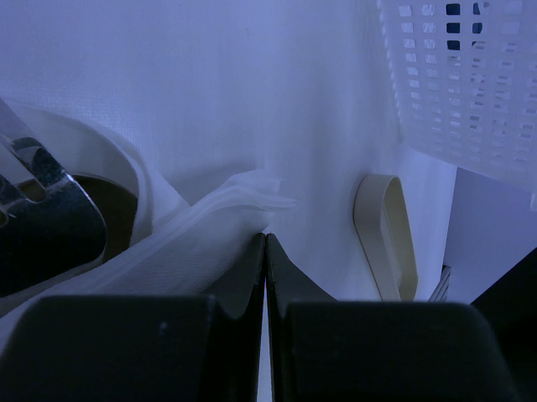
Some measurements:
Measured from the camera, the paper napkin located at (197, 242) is 4.4 in away.
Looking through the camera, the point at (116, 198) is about 3.5 in away.
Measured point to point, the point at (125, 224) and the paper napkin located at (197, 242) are 1.0 in apart.
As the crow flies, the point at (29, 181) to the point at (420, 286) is 20.0 in.
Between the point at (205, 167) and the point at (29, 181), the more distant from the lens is the point at (205, 167).
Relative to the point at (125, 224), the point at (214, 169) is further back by 1.1 in.
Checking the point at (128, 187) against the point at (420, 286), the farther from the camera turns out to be the point at (420, 286).
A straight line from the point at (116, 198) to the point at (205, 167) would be 1.4 in long.
